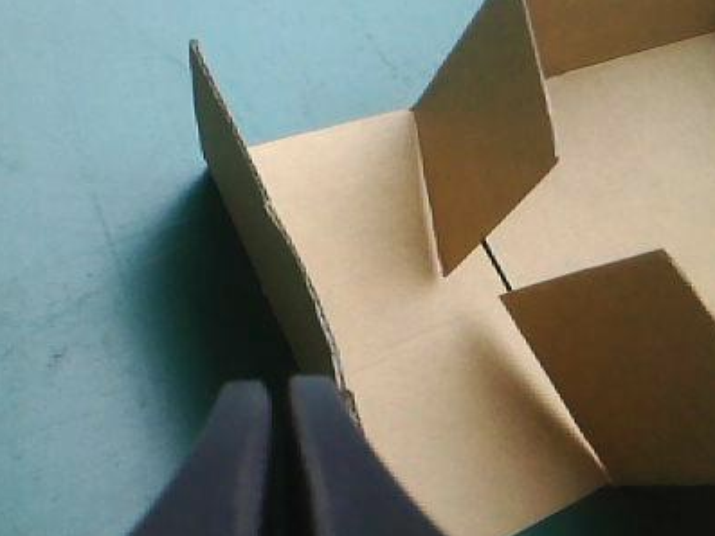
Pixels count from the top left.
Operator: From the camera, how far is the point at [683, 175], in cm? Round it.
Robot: I'd say 42 centimeters.
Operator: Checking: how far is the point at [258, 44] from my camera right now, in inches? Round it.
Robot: 15 inches, roughly.
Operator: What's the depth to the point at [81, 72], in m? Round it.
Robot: The camera is 0.35 meters from the point at [81, 72].
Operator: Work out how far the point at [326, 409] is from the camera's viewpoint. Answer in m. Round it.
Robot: 0.11 meters or so.
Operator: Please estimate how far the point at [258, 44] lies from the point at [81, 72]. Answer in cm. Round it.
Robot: Looks like 8 centimeters.
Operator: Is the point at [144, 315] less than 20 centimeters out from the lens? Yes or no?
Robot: No.
